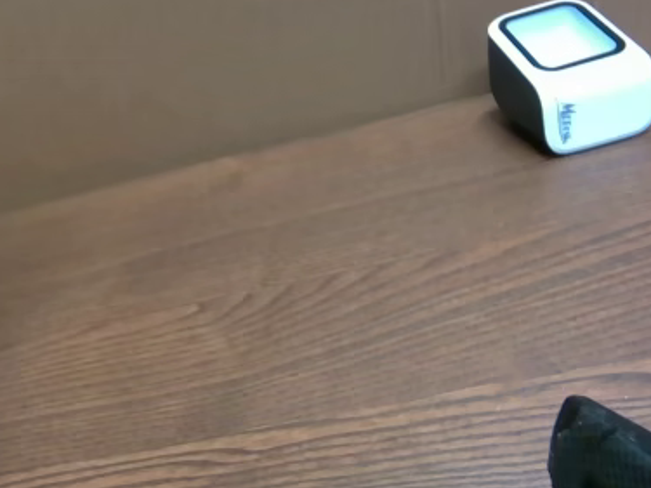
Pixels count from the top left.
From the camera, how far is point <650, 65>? 46.3cm
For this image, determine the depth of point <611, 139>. 47.9cm
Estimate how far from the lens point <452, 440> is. 28.1cm
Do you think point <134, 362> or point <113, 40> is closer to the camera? point <134, 362>
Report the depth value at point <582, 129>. 46.8cm
